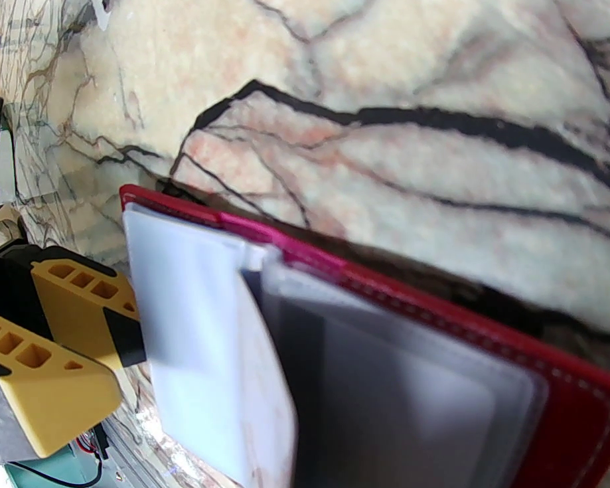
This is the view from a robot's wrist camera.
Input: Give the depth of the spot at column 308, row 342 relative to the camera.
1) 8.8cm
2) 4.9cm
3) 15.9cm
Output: 1) 8.8cm
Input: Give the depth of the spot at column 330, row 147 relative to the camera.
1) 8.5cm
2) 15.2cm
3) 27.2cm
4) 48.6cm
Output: 1) 8.5cm
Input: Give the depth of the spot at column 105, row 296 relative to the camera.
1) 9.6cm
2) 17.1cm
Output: 2) 17.1cm
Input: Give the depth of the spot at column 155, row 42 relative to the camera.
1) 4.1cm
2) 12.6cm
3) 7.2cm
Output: 2) 12.6cm
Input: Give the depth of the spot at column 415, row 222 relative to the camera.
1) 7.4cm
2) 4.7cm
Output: 1) 7.4cm
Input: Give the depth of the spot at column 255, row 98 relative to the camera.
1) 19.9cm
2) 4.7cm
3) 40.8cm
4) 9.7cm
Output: 4) 9.7cm
